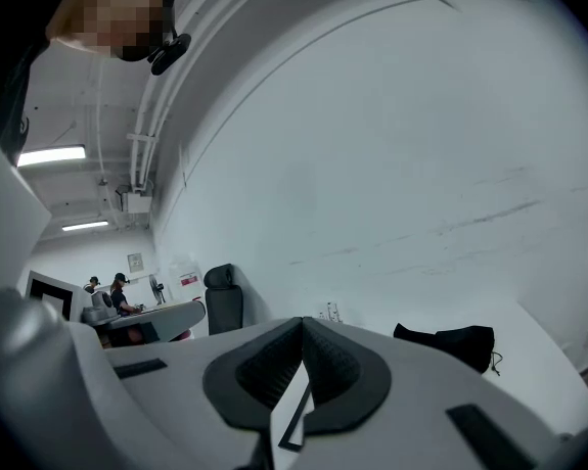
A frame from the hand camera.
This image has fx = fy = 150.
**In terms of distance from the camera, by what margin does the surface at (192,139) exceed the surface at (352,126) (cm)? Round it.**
90

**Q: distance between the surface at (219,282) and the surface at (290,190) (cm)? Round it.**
84

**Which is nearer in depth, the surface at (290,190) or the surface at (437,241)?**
surface at (437,241)

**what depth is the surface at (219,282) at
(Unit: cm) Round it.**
104

